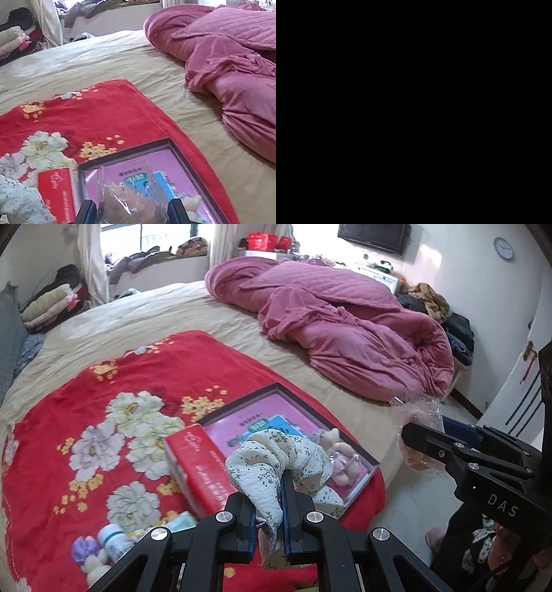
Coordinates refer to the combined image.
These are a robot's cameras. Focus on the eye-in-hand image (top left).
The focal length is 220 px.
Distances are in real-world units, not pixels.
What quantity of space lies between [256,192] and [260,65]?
13.65 inches

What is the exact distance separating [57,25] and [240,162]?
98.66 inches

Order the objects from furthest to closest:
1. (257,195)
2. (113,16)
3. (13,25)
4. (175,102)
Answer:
(113,16) > (13,25) > (175,102) > (257,195)

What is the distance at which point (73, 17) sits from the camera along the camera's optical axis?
2.674 m

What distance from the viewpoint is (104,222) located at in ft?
0.348

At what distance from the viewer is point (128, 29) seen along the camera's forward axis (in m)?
2.999

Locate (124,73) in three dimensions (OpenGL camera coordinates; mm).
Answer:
(-62, 181, -988)

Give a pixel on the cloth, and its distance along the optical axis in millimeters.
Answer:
(9, 199), 138 millimeters

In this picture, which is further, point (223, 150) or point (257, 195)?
point (223, 150)

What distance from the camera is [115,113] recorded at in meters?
0.678

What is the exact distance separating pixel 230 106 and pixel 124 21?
9.049 feet

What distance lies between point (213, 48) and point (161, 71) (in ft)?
0.933

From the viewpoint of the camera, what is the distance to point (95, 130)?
0.615 metres

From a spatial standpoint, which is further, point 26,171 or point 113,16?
point 113,16

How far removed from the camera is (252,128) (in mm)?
458

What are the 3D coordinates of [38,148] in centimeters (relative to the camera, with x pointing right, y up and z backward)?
(-29.1, -9.9, -57.3)

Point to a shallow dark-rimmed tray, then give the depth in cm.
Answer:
(132, 150), 48.8 cm

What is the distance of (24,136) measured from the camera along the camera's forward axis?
634mm

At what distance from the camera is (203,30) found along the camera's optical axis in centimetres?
88.9
